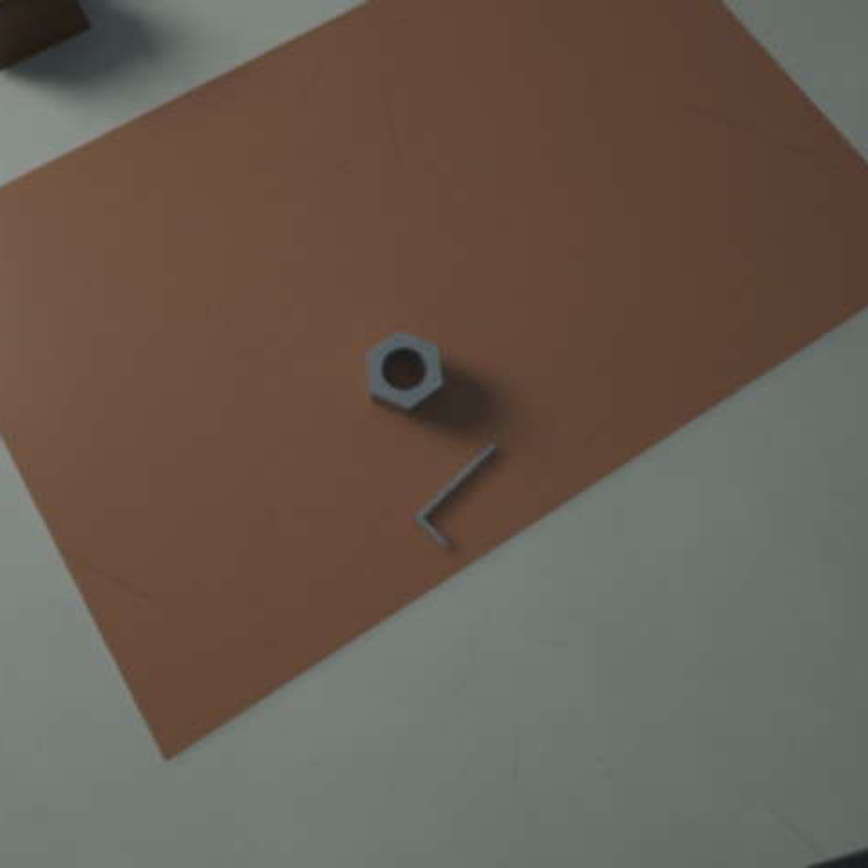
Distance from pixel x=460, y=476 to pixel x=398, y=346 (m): 0.052
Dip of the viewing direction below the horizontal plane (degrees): 75
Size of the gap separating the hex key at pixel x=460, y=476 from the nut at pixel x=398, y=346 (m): 0.026
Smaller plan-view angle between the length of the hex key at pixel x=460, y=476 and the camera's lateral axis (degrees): 45
